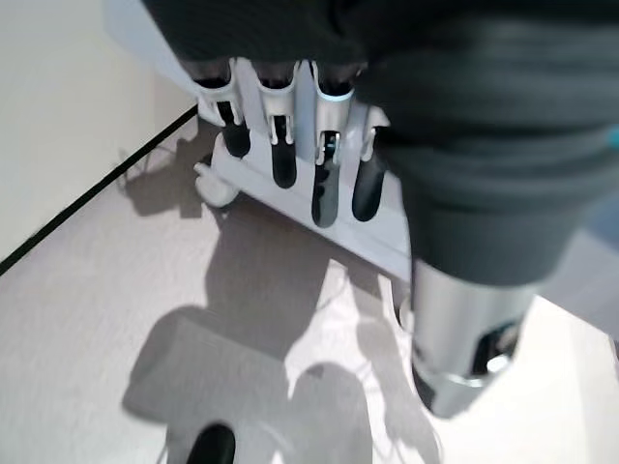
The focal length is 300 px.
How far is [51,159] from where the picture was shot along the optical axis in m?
0.490

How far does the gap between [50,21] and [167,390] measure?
53.7 centimetres

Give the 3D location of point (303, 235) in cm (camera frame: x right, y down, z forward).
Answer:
(-0.5, -5.0, 70.5)

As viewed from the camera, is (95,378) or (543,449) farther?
(543,449)

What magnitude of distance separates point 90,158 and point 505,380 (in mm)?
1019

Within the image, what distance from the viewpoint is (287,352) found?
0.584 m

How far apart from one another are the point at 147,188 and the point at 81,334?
1.020 ft

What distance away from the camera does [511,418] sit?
681mm

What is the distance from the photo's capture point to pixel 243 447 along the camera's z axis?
0.484 meters

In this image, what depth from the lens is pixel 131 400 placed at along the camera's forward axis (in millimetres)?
480

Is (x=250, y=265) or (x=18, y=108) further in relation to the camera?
(x=250, y=265)

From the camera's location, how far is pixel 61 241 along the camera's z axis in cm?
54.9

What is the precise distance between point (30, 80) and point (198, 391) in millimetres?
508

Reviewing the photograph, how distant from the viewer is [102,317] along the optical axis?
0.516m

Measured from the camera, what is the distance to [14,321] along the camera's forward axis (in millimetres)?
477

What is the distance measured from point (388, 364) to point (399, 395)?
0.062m

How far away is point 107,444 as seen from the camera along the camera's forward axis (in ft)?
1.475

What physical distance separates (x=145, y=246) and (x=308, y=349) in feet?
1.257

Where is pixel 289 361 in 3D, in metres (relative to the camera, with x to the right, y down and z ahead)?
(-0.031, 0.204, 0.578)

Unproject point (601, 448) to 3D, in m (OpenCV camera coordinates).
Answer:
(0.723, 0.470, 0.726)

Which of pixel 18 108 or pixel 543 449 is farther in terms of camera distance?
pixel 543 449
